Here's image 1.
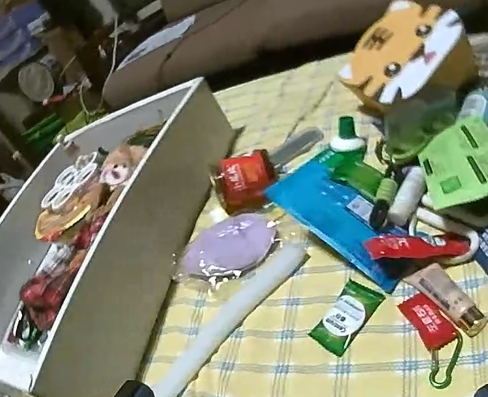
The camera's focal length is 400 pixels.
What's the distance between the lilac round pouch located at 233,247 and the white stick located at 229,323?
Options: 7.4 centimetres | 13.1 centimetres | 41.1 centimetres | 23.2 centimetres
7.4 centimetres
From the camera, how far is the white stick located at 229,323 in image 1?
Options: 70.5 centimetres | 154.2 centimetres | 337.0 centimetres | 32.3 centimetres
32.3 centimetres
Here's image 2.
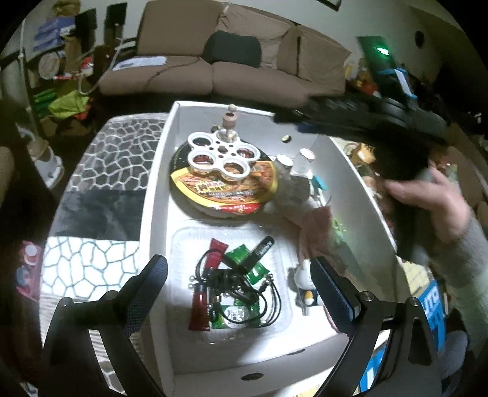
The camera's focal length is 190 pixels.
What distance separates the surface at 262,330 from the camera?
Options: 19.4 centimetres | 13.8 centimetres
19.4 centimetres
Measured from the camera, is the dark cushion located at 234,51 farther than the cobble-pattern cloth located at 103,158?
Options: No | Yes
Yes
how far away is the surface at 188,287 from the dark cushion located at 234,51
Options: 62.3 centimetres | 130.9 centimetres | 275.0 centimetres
130.9 centimetres
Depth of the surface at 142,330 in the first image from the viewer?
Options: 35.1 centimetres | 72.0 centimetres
35.1 centimetres
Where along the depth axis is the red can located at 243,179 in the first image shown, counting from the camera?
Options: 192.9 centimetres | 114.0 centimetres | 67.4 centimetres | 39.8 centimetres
39.8 centimetres
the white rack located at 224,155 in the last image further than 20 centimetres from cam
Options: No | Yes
Yes
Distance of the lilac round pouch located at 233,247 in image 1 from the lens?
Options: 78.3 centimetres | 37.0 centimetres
37.0 centimetres
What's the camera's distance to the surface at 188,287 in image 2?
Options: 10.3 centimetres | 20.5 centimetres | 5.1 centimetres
20.5 centimetres
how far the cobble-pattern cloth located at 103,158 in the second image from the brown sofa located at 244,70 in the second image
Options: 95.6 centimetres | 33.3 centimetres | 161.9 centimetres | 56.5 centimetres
95.6 centimetres
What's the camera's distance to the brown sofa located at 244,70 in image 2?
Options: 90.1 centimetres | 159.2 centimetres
90.1 centimetres
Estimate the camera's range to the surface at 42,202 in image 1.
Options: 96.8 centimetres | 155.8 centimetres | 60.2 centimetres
60.2 centimetres
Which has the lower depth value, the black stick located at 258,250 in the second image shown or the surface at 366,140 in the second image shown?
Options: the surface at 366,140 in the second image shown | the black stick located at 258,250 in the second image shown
the surface at 366,140 in the second image shown
